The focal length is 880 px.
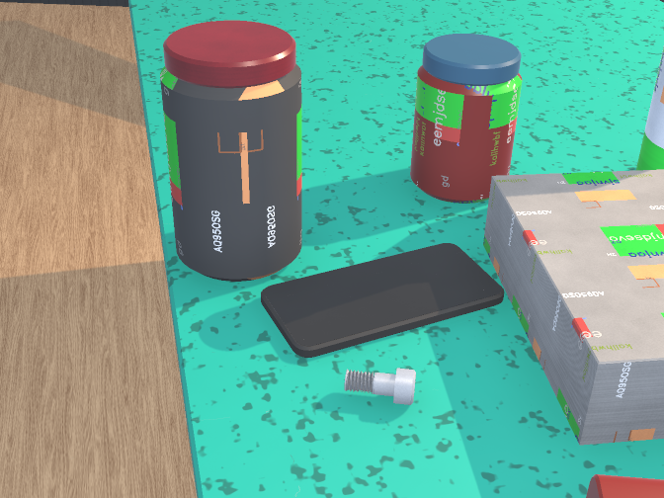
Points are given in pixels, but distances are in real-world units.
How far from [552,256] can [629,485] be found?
0.507ft

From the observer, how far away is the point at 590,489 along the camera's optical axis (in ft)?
1.266

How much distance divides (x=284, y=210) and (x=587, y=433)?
0.731ft

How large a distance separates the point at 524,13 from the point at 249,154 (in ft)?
2.115

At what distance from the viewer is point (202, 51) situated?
49.8cm

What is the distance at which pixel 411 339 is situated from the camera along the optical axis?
0.516m

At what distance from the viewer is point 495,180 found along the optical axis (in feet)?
1.870

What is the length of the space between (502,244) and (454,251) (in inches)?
1.43

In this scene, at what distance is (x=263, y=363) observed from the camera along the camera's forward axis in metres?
0.496

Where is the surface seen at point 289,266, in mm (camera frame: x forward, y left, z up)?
(579, 28, -11)

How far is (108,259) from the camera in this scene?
1881 millimetres

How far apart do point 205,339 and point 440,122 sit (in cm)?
23.3

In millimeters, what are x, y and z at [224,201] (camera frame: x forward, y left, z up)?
(525, 64, 28)

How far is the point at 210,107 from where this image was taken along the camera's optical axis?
1.621 feet

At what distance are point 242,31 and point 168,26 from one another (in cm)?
48.1

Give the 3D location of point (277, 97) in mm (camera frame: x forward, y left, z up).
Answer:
(502, 31, 86)

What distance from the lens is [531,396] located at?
47.5 centimetres

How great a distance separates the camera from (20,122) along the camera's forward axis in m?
2.452
